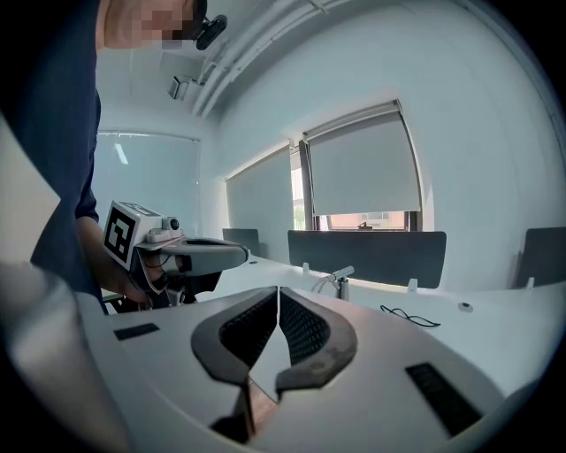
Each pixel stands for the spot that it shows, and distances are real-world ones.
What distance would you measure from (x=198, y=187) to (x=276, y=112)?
140.2cm

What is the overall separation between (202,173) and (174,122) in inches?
35.06

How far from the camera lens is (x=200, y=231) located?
169.6 cm

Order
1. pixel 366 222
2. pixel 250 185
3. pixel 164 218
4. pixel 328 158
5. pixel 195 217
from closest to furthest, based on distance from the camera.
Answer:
pixel 164 218 < pixel 328 158 < pixel 366 222 < pixel 250 185 < pixel 195 217

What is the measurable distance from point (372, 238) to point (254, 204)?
1.17m

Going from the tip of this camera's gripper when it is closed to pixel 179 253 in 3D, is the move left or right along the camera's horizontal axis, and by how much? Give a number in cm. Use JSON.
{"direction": "left", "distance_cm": 10.6}

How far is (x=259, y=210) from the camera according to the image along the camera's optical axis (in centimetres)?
136.1

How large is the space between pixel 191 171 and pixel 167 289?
2.00 meters

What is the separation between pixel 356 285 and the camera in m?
0.57

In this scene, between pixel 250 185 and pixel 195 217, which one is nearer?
pixel 250 185

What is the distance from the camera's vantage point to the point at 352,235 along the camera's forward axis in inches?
23.13

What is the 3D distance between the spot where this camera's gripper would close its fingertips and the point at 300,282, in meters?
0.62

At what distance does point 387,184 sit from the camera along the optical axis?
0.65 metres

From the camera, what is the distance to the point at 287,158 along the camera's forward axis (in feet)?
3.50

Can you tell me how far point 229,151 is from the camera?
1.49 m

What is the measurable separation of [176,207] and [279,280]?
165.9cm

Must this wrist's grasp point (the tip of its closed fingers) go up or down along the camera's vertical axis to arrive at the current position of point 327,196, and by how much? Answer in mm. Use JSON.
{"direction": "up", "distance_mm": 252}

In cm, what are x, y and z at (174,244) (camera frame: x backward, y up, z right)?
(-13.8, -2.5, -13.3)

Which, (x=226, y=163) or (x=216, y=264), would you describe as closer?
(x=216, y=264)

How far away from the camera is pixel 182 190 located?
1521 millimetres

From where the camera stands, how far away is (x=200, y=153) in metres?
1.62

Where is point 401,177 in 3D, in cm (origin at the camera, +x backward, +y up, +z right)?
(-59.2, 27.0, 68.6)

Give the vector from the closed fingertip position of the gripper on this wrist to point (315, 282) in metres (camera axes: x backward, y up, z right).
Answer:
(-0.546, -0.251, 0.178)

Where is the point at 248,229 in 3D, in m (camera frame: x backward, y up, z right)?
(-1.239, -0.050, -0.325)

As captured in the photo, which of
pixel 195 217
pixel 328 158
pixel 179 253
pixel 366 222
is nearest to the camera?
pixel 179 253

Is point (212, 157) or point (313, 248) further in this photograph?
point (212, 157)

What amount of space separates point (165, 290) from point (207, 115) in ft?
8.15
